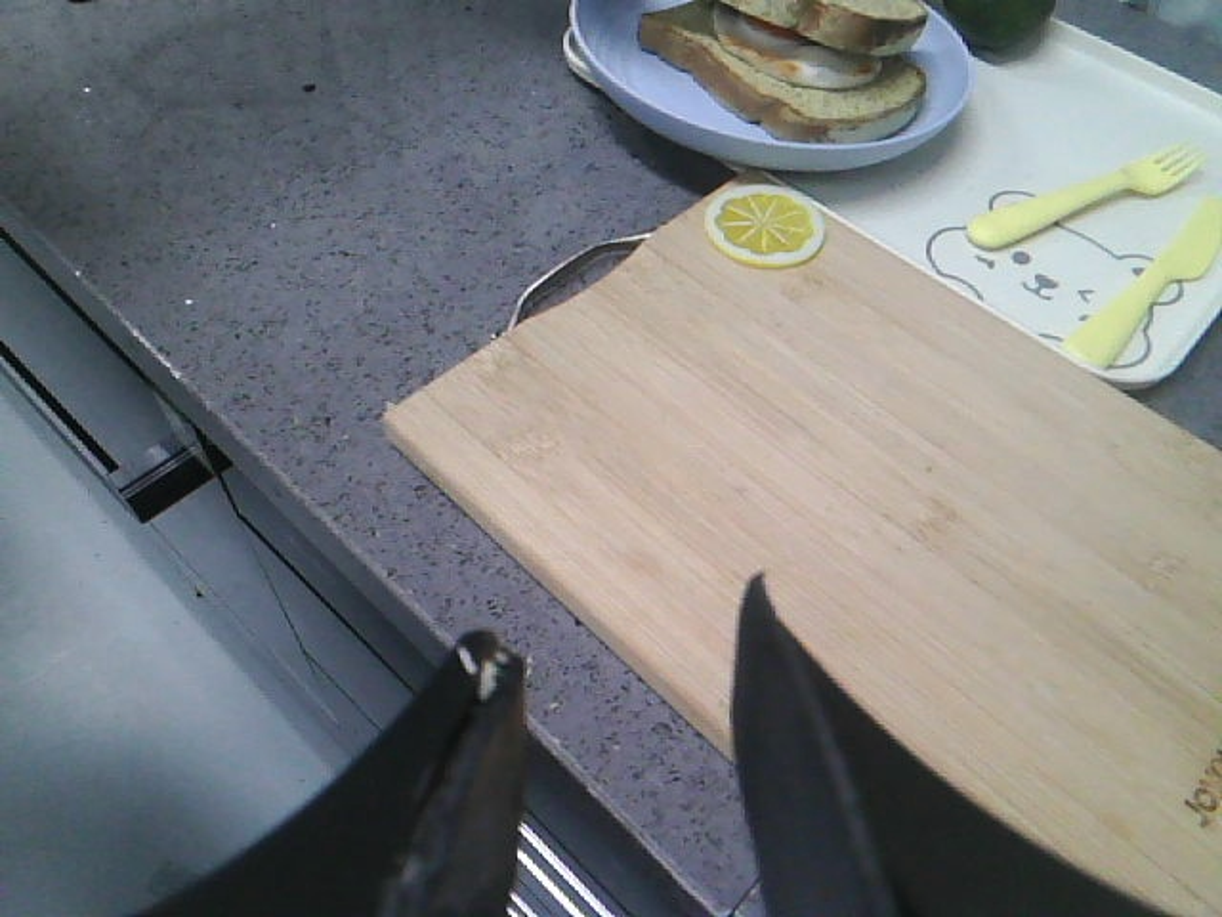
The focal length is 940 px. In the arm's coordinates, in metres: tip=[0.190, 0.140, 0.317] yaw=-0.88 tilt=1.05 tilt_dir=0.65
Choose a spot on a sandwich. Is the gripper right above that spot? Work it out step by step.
Sandwich: pixel (816, 71)
Spot straight below the gripper: below the image
Error right in the image ~ 0.116 m
Error up in the image ~ 0.409 m
Image right, in the arm's axes = (cos(yaw), sin(yaw)) = (cos(-0.88), sin(-0.88)) = (0.637, -0.771)
Image up, in the arm's axes = (-sin(yaw), cos(yaw)) = (0.771, 0.637)
Move = error right * image right + error up * image up = 0.116 * (0.637, -0.771) + 0.409 * (0.771, 0.637) = (0.389, 0.171) m
New position = tip + move = (0.190, 0.140) + (0.389, 0.171) = (0.579, 0.311) m
Length of the move = sqrt(0.389**2 + 0.171**2) = 0.425 m
Lined up (within 0.02 m)? 0.425 >= 0.02, so no
